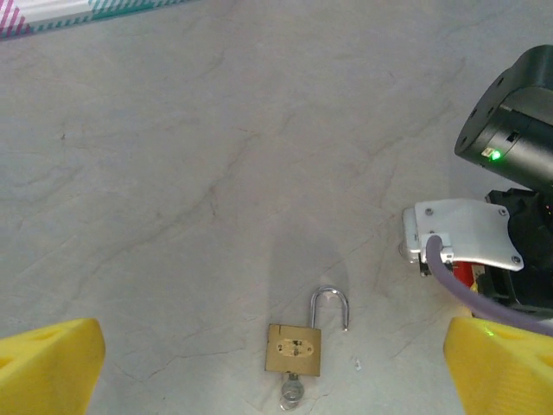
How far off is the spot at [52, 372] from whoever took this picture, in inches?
The spot at [52, 372] appears at a camera distance of 2.9 in.
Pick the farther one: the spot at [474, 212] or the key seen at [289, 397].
Comparing the key seen at [289, 397] and the spot at [474, 212], the more distant object is the key seen at [289, 397].
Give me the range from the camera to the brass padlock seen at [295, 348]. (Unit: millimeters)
The camera sees the brass padlock seen at [295, 348] at a depth of 293 mm.
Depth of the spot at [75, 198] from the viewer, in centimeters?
The range from the camera to the spot at [75, 198] is 36.1 cm.
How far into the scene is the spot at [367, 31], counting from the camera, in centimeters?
Relative to the camera, the spot at [367, 31] sits at a depth of 50.6 cm.
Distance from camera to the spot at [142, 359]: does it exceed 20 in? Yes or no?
no
